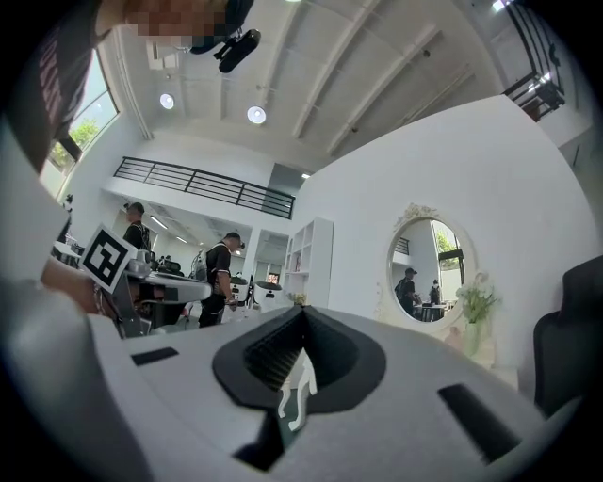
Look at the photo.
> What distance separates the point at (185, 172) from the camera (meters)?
3.304 m
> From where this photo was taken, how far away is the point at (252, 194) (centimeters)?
391.1 cm
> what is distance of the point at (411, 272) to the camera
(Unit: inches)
27.6 in
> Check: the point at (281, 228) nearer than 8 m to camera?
Yes
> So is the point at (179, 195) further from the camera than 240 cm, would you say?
Yes
